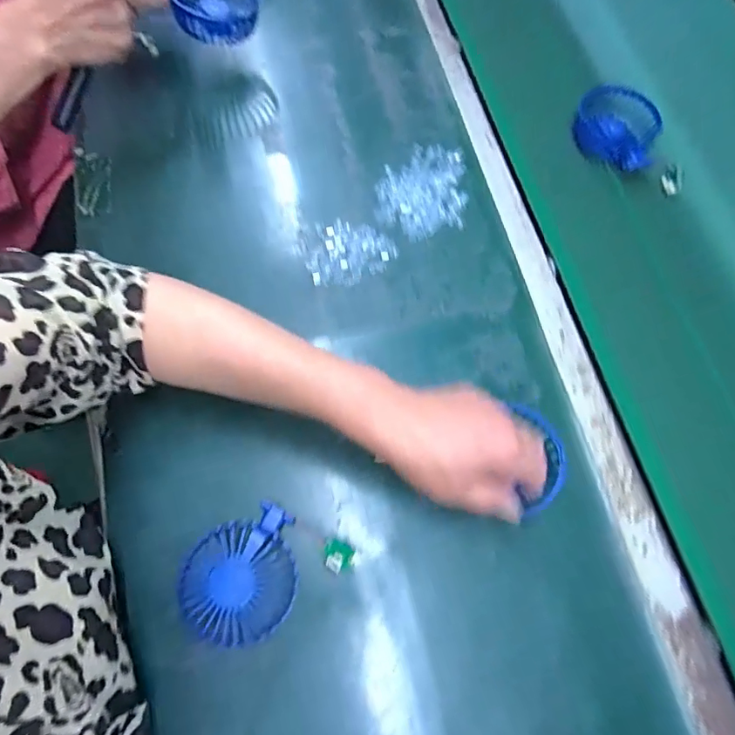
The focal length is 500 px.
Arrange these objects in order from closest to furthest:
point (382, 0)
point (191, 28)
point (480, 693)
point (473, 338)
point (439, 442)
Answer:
1. point (439, 442)
2. point (480, 693)
3. point (473, 338)
4. point (191, 28)
5. point (382, 0)

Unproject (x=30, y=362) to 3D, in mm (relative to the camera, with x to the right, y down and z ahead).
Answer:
(-185, -3, 277)

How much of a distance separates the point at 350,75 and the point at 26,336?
0.476 metres

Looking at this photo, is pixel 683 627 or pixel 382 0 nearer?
pixel 683 627

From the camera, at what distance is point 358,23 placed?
0.620 metres

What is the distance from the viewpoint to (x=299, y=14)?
63.6 cm

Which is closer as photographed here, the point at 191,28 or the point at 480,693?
the point at 480,693

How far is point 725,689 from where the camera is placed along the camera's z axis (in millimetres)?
367

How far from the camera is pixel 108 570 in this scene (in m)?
0.324

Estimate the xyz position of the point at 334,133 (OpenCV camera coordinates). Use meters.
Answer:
(-0.035, -0.249, 0.546)

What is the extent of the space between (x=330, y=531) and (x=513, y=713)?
0.603 ft

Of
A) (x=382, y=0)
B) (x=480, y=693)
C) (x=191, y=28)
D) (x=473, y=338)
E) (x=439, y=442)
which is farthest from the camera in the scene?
(x=382, y=0)

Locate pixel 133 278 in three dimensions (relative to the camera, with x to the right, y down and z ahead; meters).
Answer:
(-0.156, -0.059, 0.338)

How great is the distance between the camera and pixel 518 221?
19.60 inches

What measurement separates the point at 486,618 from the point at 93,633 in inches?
10.50

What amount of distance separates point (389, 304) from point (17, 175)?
445mm

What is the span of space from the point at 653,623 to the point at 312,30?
2.327 feet

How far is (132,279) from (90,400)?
86 millimetres

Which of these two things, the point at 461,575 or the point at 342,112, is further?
the point at 342,112

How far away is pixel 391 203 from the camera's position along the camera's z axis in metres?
0.506

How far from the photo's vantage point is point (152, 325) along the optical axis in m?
0.335

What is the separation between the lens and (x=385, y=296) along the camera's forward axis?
1.568 feet

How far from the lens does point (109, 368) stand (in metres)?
0.337
